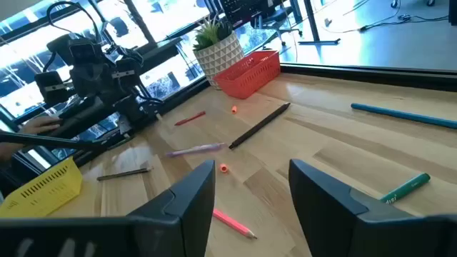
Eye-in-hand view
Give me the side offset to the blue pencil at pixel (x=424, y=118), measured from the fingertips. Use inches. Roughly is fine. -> 9 to the right
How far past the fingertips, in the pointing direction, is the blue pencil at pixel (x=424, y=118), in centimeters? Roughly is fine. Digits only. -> 17
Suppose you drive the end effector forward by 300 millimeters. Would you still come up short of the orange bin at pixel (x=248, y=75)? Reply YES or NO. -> YES.
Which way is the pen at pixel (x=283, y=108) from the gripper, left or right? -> right
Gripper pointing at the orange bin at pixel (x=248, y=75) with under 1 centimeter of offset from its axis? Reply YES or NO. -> NO.
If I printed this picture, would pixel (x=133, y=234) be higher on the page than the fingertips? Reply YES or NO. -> NO.
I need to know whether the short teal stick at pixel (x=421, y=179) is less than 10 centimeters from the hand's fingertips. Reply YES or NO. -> NO.
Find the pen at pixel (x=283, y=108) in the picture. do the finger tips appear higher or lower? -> Lower.
